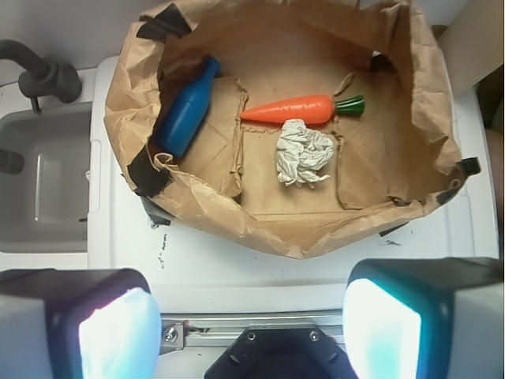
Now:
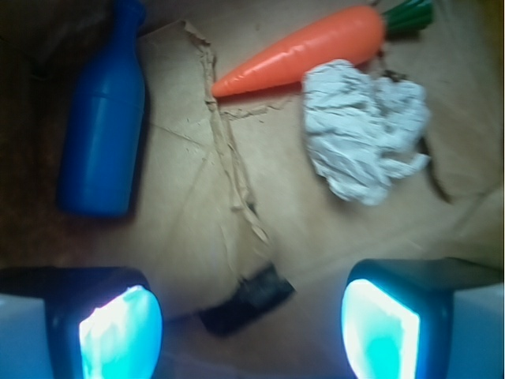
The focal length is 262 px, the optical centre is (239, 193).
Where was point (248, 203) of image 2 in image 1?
[239, 172]
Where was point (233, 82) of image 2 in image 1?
[250, 114]
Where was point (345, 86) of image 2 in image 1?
[298, 132]
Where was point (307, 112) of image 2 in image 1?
[278, 139]
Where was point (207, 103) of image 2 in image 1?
[235, 119]
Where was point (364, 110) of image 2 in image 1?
[303, 145]
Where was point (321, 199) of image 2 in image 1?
[276, 184]
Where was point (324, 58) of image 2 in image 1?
[297, 116]
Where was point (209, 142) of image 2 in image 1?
[230, 138]
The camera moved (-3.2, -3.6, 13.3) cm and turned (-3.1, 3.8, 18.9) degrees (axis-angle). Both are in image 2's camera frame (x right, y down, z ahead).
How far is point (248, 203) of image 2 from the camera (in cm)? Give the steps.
In image 1: (239, 172)
Lens distortion: small
With the camera's turn undone = (239, 172) rotated by (3.1, -3.8, -18.9) degrees = (213, 162)
Shift in y = 162 - 203 = -41 px
Pixels from centre = 162 - 193 = -31 px
Depth = (focal length × move down - pixels from centre × move ahead) / shift = (262 × (-3.6) - (-31) × 13.3) / (-41) = (-943.2 - (-412.3)) / (-41) = -530.9 / (-41) = 12.9 cm
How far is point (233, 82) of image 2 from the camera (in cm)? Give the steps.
In image 1: (250, 114)
Lens distortion: small
With the camera's turn undone = (250, 114) rotated by (3.1, -3.8, -18.9) degrees = (204, 102)
Shift in x = 204 - 233 = -29 px
Pixels from centre = 204 - 239 = -35 px
Depth = (focal length × move right - pixels from centre × move ahead) / shift = (262 × (-3.2) - (-35) × 13.3) / (-29) = (-838.4 - (-465.5)) / (-29) = -372.9 / (-29) = 12.9 cm
